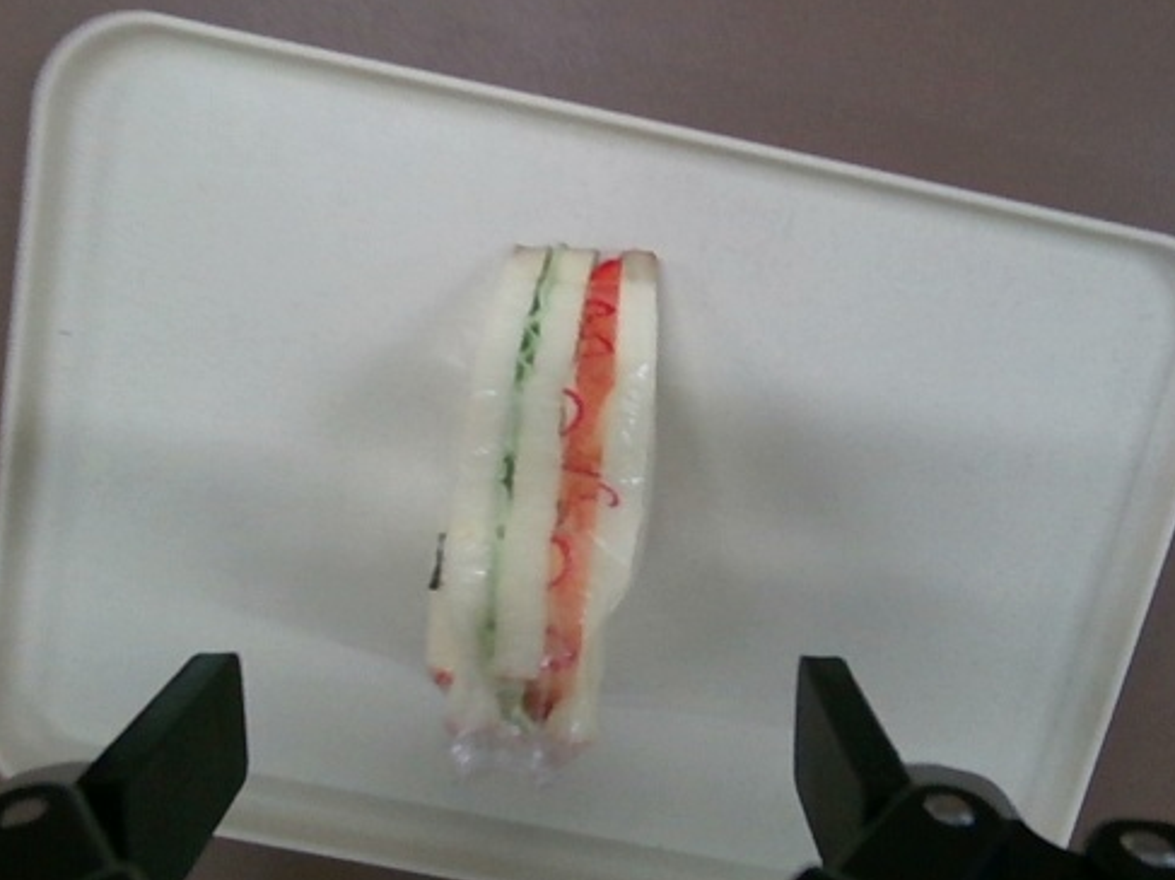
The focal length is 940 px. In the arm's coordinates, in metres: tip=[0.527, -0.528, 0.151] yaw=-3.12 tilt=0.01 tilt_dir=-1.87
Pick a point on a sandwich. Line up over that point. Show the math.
Sandwich: pixel (548, 478)
Spot straight below the gripper: (544, 547)
Error right in the image ≈ 0.001 m
Error up in the image ≈ 0.015 m
Image right, in the arm's axes = (cos(yaw), sin(yaw)) = (cos(-3.12), sin(-3.12)) = (-1.000, -0.022)
Image up, in the arm's axes = (-sin(yaw), cos(yaw)) = (0.022, -1.000)
Move = error right × image right + error up × image up = 0.001 × (-1.000, -0.022) + 0.015 × (0.022, -1.000) = (-0.001, -0.015) m
Target = tip + move = (0.527, -0.528) + (-0.001, -0.015) = (0.526, -0.543) m
Distance to move = √((-0.001)² + (-0.015)²) = 0.015 m
Already lined up (within 0.02 m)? 0.015 < 0.02, so yes
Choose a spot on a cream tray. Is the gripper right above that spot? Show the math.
Cream tray: pixel (256, 312)
Spot straight below the gripper: (544, 547)
Error right in the image ≈ -0.096 m
Error up in the image ≈ 0.050 m
Image right, in the arm's axes = (cos(yaw), sin(yaw)) = (cos(-3.12), sin(-3.12)) = (-1.000, -0.022)
Image up, in the arm's axes = (-sin(yaw), cos(yaw)) = (0.022, -1.000)
Move = error right × image right + error up × image up = -0.096 × (-1.000, -0.022) + 0.050 × (0.022, -1.000) = (0.097, -0.048) m
Target = tip + move = (0.527, -0.528) + (0.097, -0.048) = (0.624, -0.576) m
Distance to move = √(0.097² + (-0.048)²) = 0.108 m
Lined up (within 0.02 m)? 0.108 ≥ 0.02, so no
